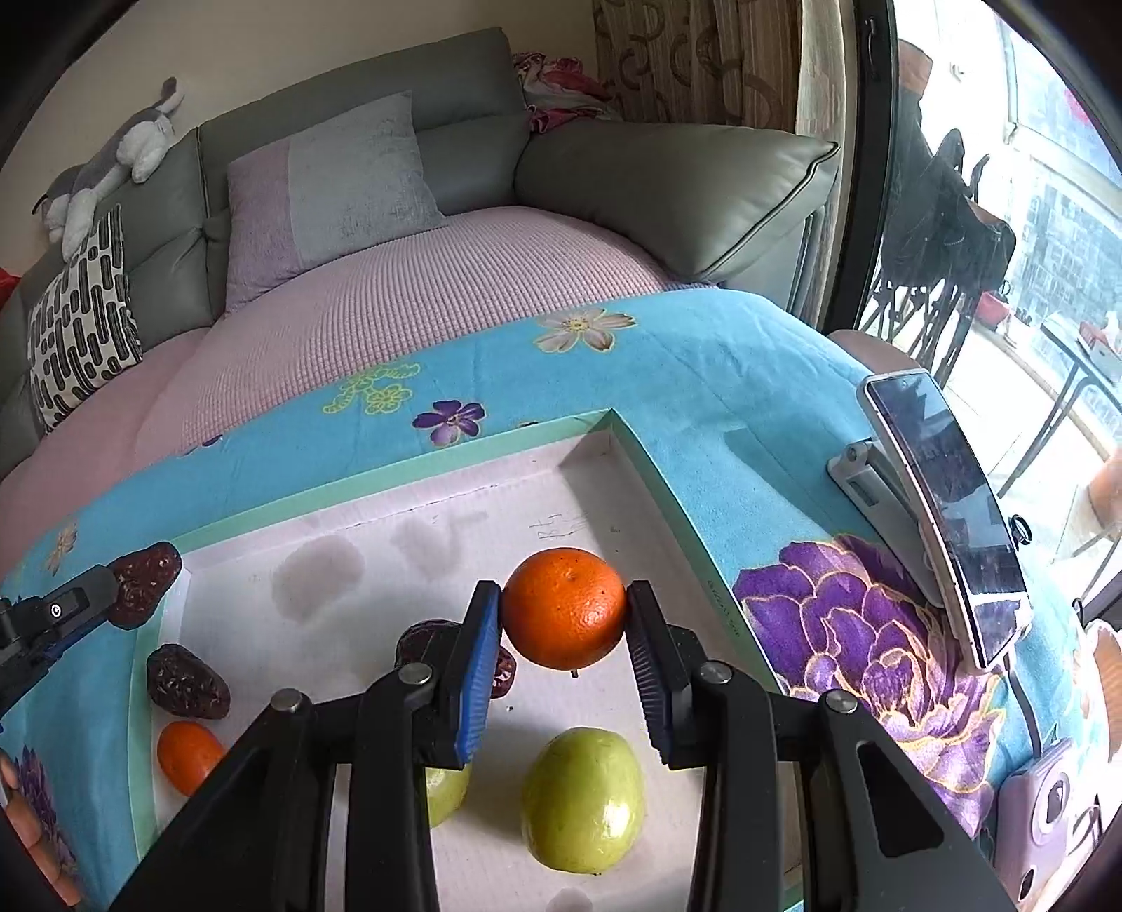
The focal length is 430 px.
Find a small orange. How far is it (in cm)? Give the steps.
Location: (562, 600)
Edges: (502, 596), (624, 619)
Size in the image = √((624 - 502)² + (619 - 596)²) = 124 px
True size ≈ 3.3 cm
Depth = focal length × true size / size in the image = 430 × 3.3 / 124 = 11.4 cm
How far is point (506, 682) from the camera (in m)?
0.14
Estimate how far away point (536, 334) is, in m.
0.33
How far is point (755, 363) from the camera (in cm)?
28.4
